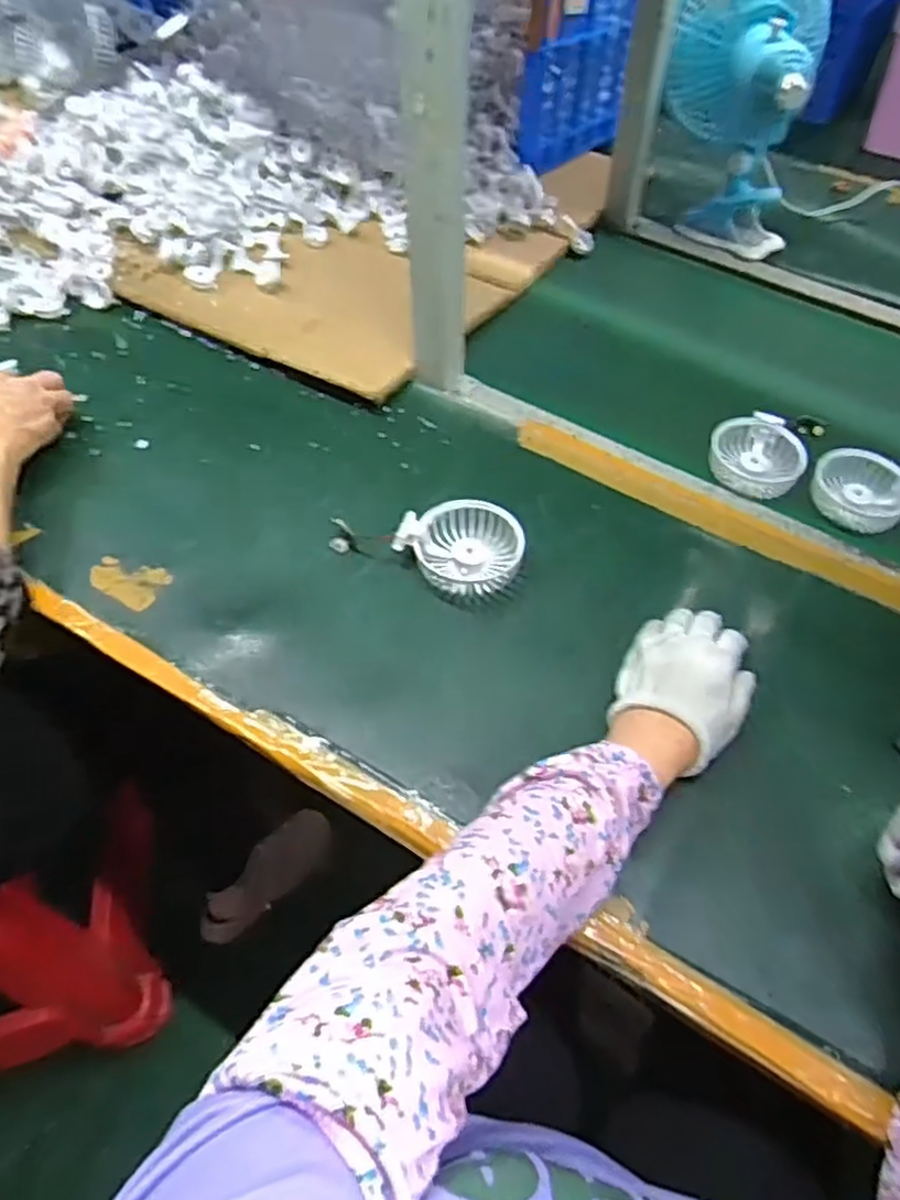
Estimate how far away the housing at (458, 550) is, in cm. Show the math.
Opposite edges: (390, 546), (526, 546)
Real span ≈ 11.7 cm
Span in pixels = 526 − 390 = 136 px
Focal length ≈ 750 px
Distance from the camera = focal length × real span ÷ span in pixels = 750 × 11.7 ÷ 136 = 64.5 cm
